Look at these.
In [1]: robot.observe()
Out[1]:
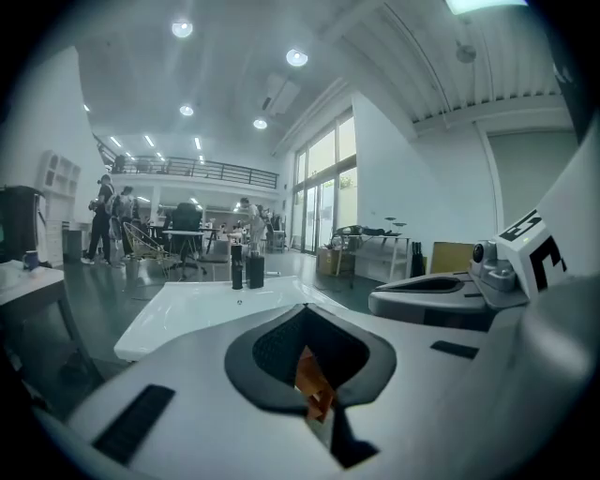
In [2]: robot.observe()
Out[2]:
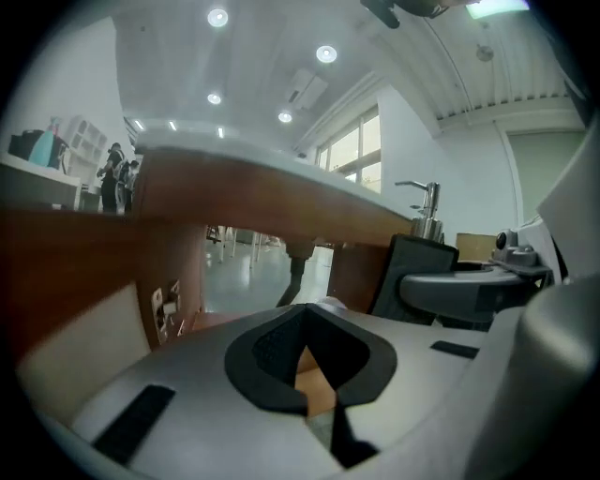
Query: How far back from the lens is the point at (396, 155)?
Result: 7.6 feet.
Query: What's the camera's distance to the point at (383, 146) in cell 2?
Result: 8.4 feet.
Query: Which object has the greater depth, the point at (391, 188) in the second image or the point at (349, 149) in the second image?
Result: The point at (349, 149) in the second image.
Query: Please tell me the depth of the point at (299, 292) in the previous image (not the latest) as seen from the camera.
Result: 1.8 feet.
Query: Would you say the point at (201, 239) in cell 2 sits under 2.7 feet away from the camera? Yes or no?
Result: Yes.
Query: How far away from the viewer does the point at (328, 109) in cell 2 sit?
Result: 12.3 feet.
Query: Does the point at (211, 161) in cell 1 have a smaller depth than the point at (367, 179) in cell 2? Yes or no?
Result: No.
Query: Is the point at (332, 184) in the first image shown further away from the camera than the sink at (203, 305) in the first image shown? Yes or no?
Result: Yes.
